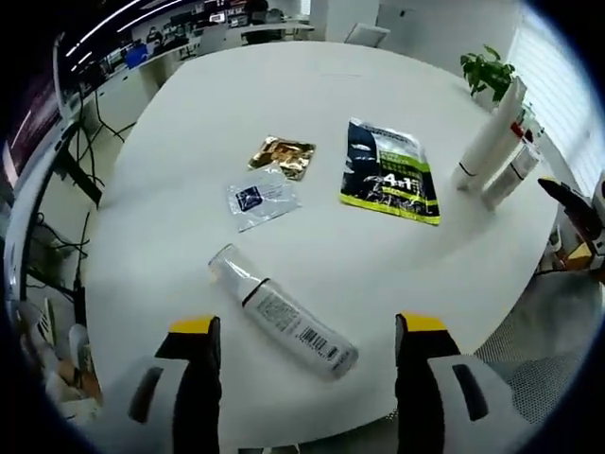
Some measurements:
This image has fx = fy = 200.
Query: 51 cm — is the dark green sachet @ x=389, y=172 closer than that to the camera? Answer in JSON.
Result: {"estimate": true}
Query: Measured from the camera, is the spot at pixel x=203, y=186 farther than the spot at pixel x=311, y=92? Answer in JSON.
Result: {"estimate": false}
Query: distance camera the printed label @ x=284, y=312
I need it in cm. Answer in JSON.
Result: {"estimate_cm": 12.0}
